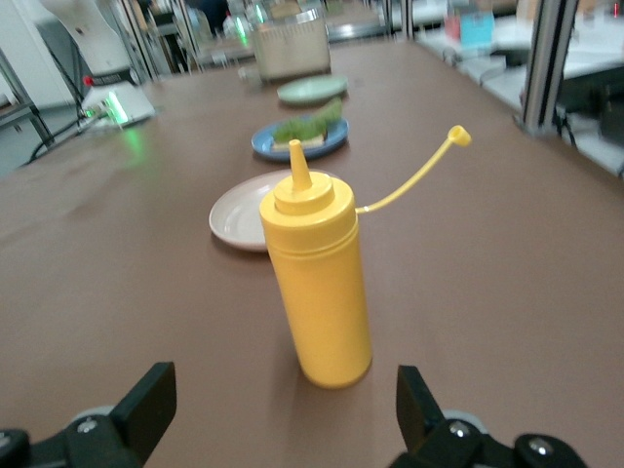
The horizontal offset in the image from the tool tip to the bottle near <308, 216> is 0.8cm right.
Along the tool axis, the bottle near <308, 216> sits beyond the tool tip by 6.3cm.
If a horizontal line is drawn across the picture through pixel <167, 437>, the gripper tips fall above it.
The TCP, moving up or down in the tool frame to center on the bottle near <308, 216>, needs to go 6.4cm up.
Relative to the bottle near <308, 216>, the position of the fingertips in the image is lower.
